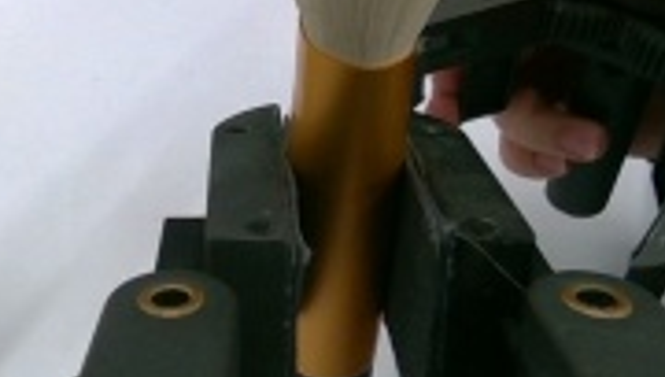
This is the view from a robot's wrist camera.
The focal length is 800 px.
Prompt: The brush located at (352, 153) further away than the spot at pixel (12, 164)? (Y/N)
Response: N

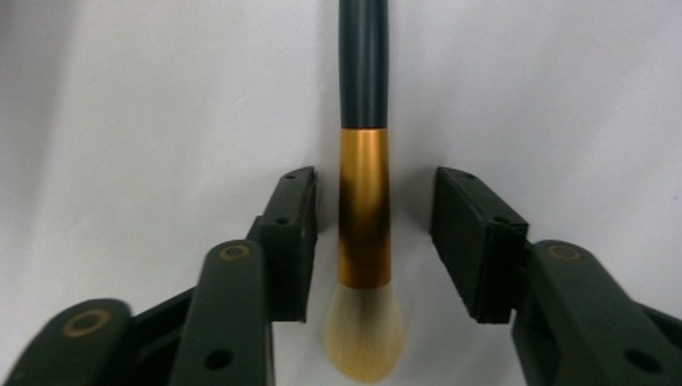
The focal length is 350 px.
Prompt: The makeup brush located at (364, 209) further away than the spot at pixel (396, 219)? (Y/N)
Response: N

